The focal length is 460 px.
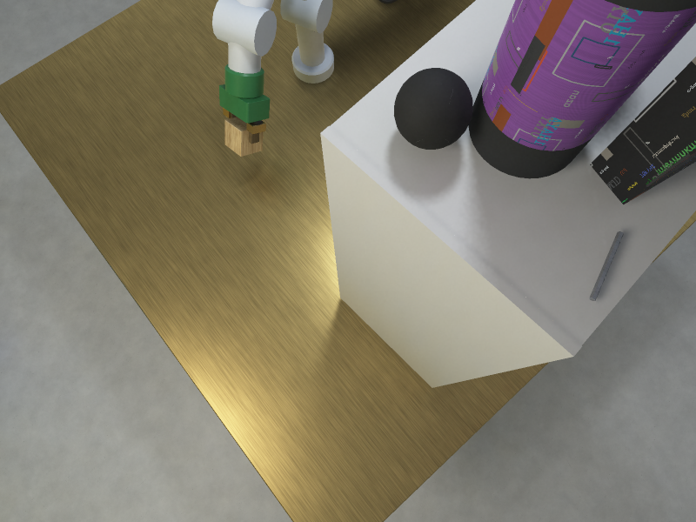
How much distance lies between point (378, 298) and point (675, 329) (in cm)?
139.8

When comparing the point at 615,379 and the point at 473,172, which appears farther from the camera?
the point at 615,379

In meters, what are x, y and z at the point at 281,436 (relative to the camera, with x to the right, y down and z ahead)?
(-0.122, 0.321, 0.840)

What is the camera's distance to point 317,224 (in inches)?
37.94

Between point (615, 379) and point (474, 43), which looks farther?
point (615, 379)

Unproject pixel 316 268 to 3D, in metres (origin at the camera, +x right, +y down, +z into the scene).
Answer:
(-0.065, 0.015, 0.935)

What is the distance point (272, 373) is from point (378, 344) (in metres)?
0.209

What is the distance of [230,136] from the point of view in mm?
890

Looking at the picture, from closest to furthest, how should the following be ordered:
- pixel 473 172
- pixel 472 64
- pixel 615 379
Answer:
pixel 473 172
pixel 472 64
pixel 615 379

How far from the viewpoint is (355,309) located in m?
0.877

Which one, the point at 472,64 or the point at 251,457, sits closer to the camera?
the point at 472,64

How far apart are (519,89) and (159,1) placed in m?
1.179

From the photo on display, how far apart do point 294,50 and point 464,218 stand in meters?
0.920

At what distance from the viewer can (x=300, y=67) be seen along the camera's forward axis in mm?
1042

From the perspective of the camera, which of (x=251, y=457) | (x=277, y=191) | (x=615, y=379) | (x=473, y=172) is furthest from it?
(x=615, y=379)

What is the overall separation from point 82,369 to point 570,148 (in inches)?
65.07

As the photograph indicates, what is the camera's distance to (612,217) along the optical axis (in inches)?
13.35

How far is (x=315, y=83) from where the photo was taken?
1065 mm

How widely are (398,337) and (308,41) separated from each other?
650mm

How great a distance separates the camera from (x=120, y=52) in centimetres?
110.3

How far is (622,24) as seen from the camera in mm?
210

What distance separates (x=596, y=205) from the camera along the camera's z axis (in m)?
0.342

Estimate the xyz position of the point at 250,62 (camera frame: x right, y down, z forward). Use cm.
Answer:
(-16.8, -34.4, 79.4)
